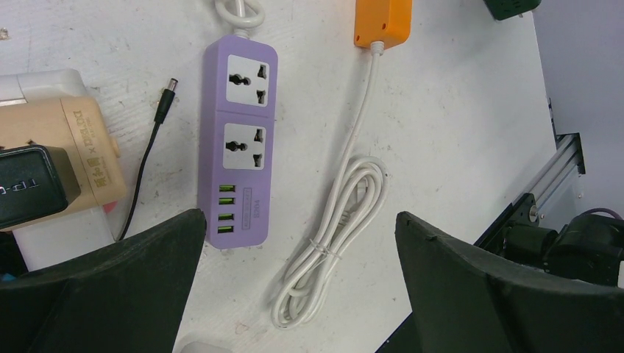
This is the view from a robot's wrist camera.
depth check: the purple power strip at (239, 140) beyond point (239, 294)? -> no
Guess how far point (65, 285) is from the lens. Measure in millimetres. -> I'd say 66 millimetres.
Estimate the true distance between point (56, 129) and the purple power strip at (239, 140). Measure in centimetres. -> Best guess: 11.2 centimetres.
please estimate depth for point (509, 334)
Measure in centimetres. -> It's roughly 6.3 centimetres from the lens.
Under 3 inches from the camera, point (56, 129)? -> no
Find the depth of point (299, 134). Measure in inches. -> I'd say 12.1 inches.
